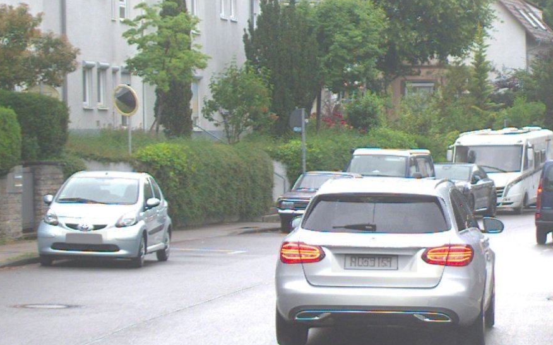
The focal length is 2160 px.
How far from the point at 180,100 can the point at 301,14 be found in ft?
41.1

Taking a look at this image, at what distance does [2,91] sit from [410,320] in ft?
84.8

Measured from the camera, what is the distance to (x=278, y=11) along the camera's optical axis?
62814 millimetres

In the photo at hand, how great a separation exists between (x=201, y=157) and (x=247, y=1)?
54.7ft

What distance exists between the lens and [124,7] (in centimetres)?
5409

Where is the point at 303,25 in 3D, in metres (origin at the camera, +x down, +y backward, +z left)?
(-4.24, -62.88, -0.80)

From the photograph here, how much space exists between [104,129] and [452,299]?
31756 mm

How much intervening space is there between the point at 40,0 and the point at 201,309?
68.9ft

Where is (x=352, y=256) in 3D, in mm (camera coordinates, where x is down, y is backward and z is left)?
(652, -16960, -596)

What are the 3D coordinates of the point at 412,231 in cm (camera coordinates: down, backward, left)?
(47, -1708, -107)

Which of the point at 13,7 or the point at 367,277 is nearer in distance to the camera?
the point at 367,277

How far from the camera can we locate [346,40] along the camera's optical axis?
64.4m

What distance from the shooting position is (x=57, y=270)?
30.3 meters

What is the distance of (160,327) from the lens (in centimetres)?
1990

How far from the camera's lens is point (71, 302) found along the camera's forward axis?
2331cm

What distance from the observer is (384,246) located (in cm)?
1707

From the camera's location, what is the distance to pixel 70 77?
140 ft

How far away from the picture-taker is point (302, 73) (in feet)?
205

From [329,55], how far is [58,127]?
21834 millimetres
